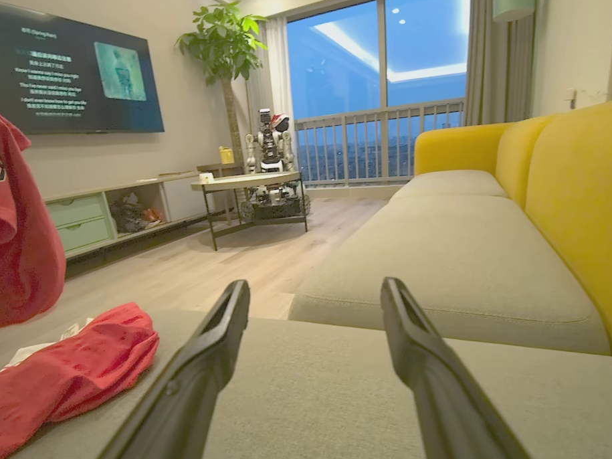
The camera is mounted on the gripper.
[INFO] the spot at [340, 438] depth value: 0.274 metres
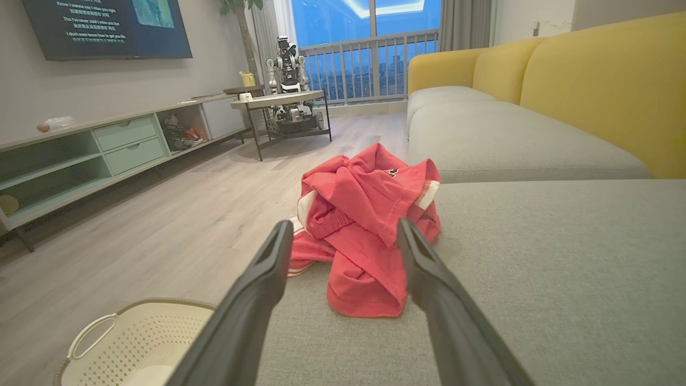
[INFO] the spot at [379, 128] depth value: 2.644 metres
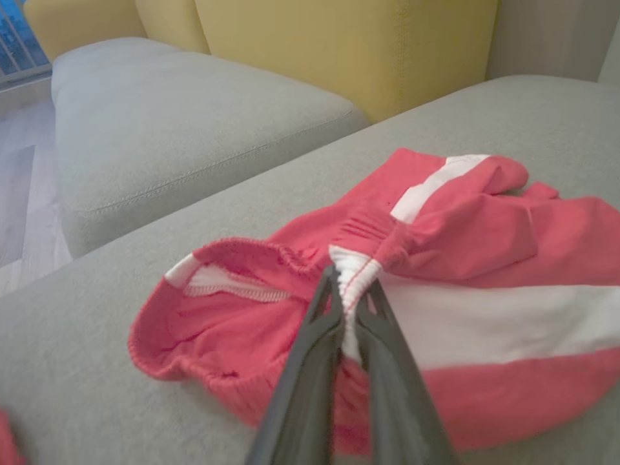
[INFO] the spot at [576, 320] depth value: 0.150 metres
